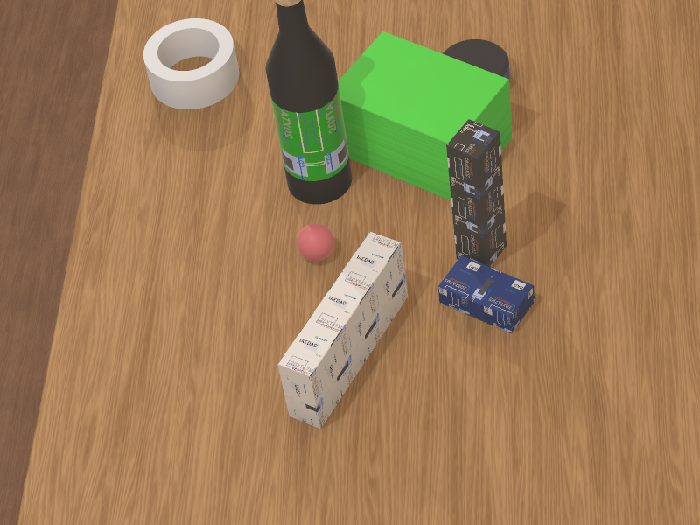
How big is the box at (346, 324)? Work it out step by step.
Real size ~ 21.3 cm
Endpoints: (289, 411), (401, 243)
Size in the image = sqrt((401 - 289)**2 + (411 - 243)**2) = 202 px
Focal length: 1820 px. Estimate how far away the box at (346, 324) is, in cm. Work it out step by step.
Depth = focal length * real size / size in the image = 1820 * 21.3 / 202 = 191.9 cm
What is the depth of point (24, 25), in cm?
374.9
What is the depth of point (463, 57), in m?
2.184
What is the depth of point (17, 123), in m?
3.564
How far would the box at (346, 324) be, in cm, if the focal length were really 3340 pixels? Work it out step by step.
Depth = focal length * real size / size in the image = 3340 * 21.3 / 202 = 352.2 cm
